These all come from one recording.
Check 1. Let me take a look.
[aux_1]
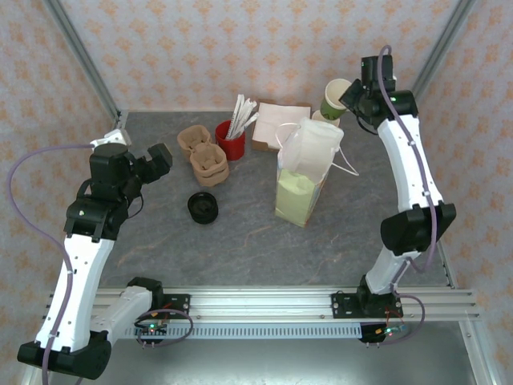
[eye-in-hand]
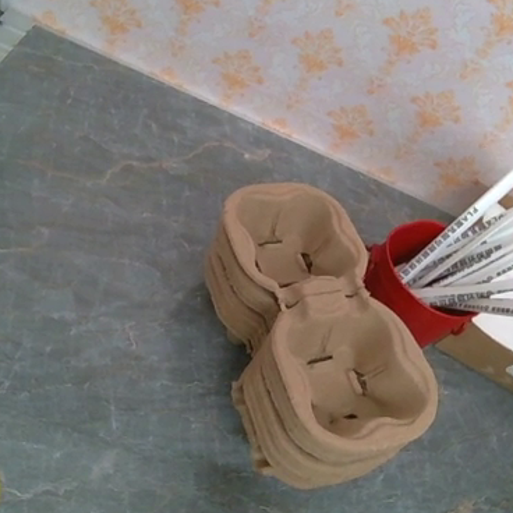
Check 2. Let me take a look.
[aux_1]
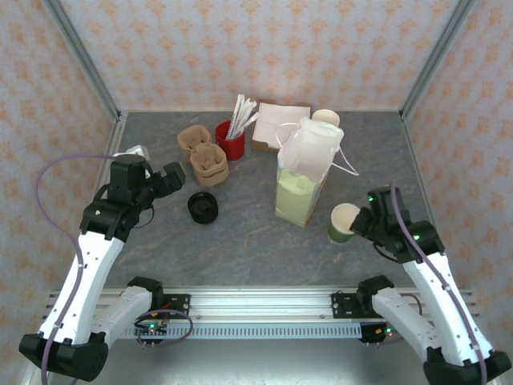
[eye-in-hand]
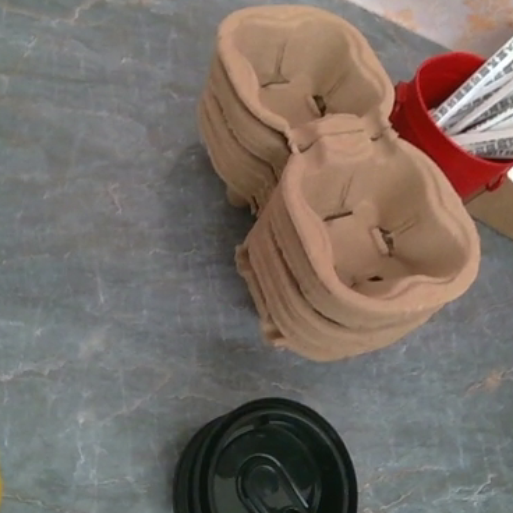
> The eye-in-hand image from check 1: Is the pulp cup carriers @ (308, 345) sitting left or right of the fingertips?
Right.
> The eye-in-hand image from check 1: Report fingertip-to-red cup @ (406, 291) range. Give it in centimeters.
Roughly 35cm.
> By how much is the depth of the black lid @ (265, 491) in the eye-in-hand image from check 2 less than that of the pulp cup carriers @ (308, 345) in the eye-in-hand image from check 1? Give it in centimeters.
9cm.
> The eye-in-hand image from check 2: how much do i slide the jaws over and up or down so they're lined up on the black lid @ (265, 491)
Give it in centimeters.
0cm left, 17cm down.
